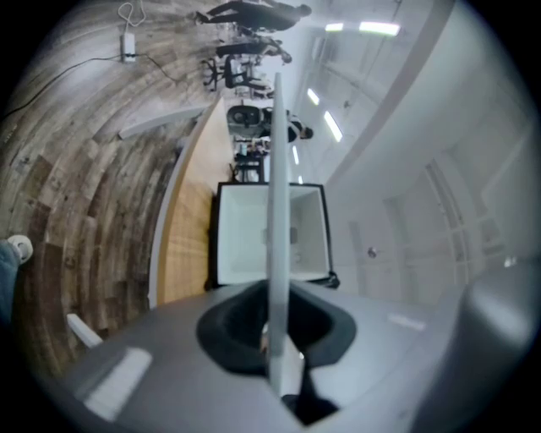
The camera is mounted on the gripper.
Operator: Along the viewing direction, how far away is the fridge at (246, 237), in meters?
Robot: 0.6 m.
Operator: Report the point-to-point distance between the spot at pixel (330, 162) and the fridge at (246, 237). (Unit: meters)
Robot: 3.3 m.
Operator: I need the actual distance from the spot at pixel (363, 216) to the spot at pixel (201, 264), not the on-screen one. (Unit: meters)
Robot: 3.5 m.
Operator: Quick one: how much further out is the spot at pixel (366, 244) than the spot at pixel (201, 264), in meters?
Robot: 2.3 m.
